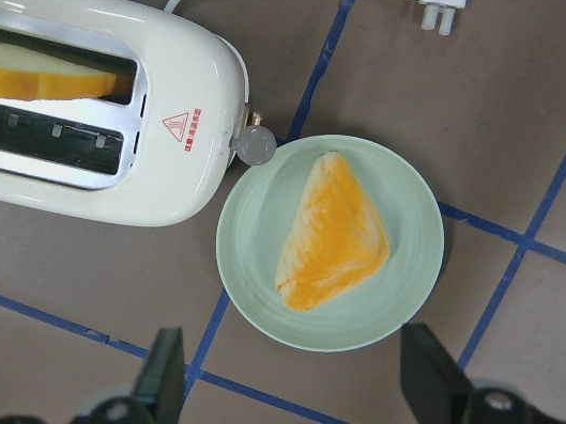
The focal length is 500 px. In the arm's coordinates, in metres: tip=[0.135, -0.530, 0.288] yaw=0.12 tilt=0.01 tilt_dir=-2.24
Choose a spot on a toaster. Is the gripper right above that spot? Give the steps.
Toaster: at (140, 157)
Going straight down, the gripper lands at: (270, 194)
Error right in the picture ≈ -0.077 m
Error up in the picture ≈ 0.051 m
Picture right, in the arm's axes = (cos(yaw), sin(yaw)) = (cos(0.12), sin(0.12)) = (0.993, 0.120)
Picture up, in the arm's axes = (-sin(yaw), cos(yaw)) = (-0.120, 0.993)
Move = error right · picture right + error up · picture up = -0.077 · (0.993, 0.120) + 0.051 · (-0.120, 0.993) = (-0.083, 0.041) m
Target = tip + move = (0.135, -0.530) + (-0.083, 0.041) = (0.052, -0.489) m
Distance to move = √((-0.083)² + 0.041²) = 0.093 m
Lined up (within 0.02 m)? 0.093 ≥ 0.02, so no
